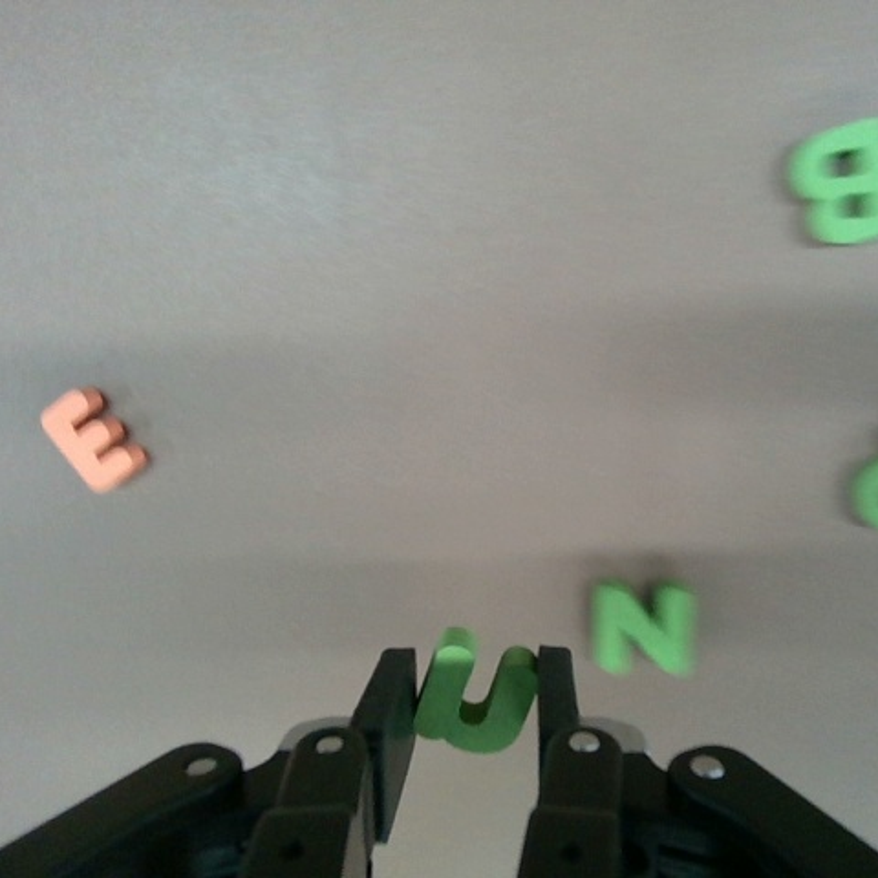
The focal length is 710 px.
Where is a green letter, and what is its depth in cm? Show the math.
Position in the image: (847, 169)
Edges: (839, 126), (856, 242)
Size in pixels = sqrt((856 - 839)**2 + (242 - 126)**2) = 117 px
Real size ~ 3.1 cm
Depth = focal length * real size / size in pixels = 710 * 3.1 / 117 = 18.8 cm
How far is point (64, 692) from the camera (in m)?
0.275
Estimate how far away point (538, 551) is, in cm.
23.9
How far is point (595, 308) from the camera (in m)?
0.216
